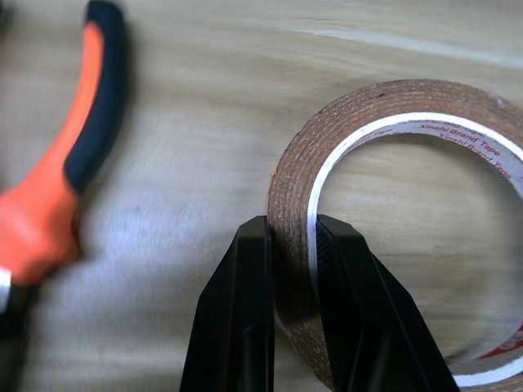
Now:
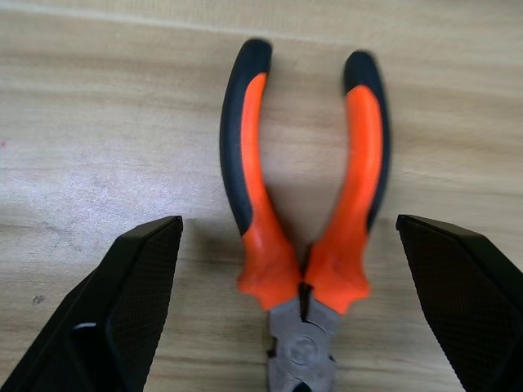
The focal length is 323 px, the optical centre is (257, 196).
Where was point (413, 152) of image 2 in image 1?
[174, 108]
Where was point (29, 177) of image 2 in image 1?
out of view
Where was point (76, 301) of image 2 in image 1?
on the gripper
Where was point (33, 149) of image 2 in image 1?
out of view
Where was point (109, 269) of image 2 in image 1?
on the gripper
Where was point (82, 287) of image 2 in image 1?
on the gripper
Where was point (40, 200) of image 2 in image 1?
out of view
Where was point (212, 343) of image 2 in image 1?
out of view
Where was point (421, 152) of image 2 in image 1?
[184, 109]
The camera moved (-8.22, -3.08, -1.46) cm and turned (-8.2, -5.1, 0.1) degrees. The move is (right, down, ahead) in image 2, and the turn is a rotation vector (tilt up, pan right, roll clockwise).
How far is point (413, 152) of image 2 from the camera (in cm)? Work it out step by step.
Same point in image 1: (174, 108)
Lens distortion: small
Without the rotation = (174, 108) rotated by (8.2, 5.1, -0.1) degrees = (200, 58)
Disparity in x = 200 - 413 = -213 px
Pixels from centre = 200 - 257 = -57 px
Depth = (focal length * move right - pixels from centre * move ahead) / disparity = (323 * (-8.22) - (-57) * (-1.46)) / (-213) = (-2655.06 - 83.22) / (-213) = -2738.28 / (-213) = 12.9 cm
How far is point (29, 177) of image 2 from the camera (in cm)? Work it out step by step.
Same point in image 1: out of view, so can't triangulate
Depth by eye ~ 11.2 cm
